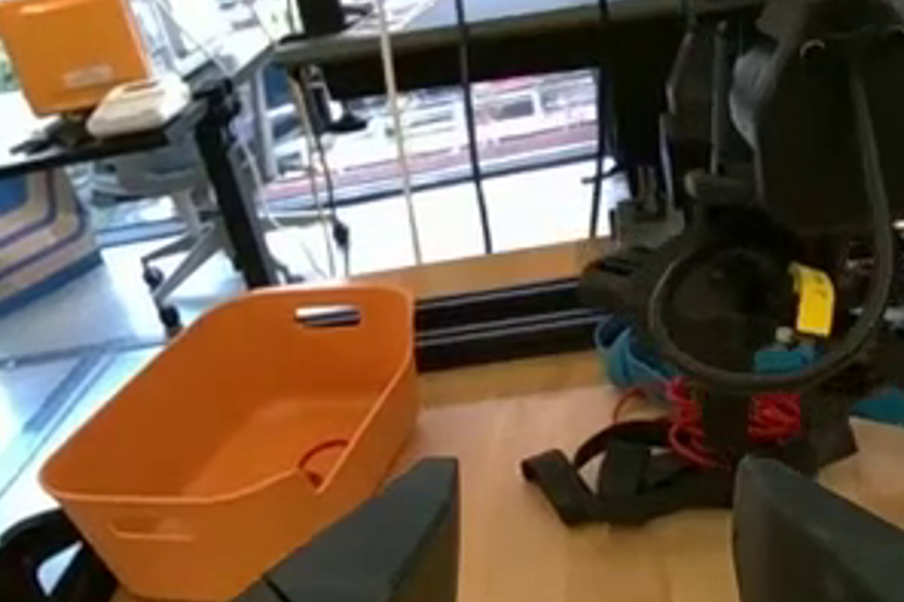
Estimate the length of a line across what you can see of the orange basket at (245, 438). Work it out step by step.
True size ≈ 21.4 cm
Edges: (101, 554), (411, 306)
Apparent size = √((411 − 101)² + (554 − 306)²) = 397 px
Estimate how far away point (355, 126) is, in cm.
109.4
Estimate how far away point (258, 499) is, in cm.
44.2
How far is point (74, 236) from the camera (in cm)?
338.5
